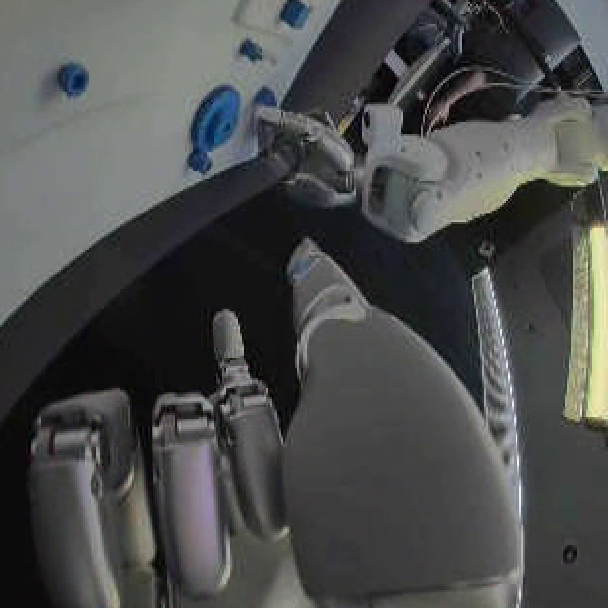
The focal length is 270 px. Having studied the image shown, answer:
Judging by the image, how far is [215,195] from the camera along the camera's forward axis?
39.4cm

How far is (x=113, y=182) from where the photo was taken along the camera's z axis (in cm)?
17.8

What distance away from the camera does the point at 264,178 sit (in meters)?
0.541

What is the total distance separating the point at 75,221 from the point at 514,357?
2231 millimetres

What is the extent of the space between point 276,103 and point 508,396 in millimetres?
1884

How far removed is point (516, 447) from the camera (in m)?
1.152

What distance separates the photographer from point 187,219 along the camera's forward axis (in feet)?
1.187

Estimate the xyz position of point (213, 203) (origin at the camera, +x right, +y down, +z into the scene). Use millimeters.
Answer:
(-143, -133, 407)

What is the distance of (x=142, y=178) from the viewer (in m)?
0.211

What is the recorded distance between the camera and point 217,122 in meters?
0.237

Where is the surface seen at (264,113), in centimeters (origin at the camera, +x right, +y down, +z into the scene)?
(-4.7, -19.1, 30.2)

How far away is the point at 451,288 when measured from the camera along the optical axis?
199.2 cm

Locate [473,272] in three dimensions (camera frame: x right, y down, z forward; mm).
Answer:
(1682, -314, 2358)

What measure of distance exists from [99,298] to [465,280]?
2746mm

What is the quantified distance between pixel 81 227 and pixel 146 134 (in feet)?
0.259

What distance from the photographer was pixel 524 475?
3.335 ft

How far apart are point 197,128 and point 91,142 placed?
4.34 inches
